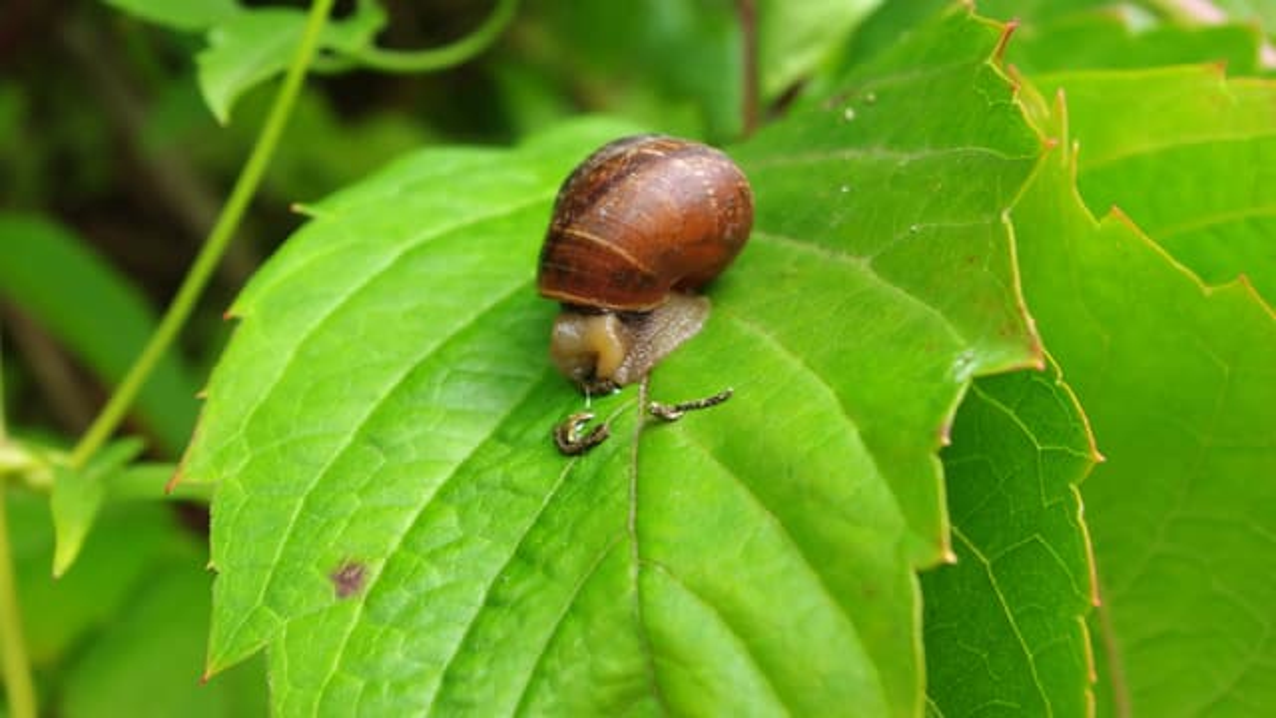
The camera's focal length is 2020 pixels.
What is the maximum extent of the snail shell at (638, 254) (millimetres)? 33 mm.
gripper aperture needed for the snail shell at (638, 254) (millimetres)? 20 mm.
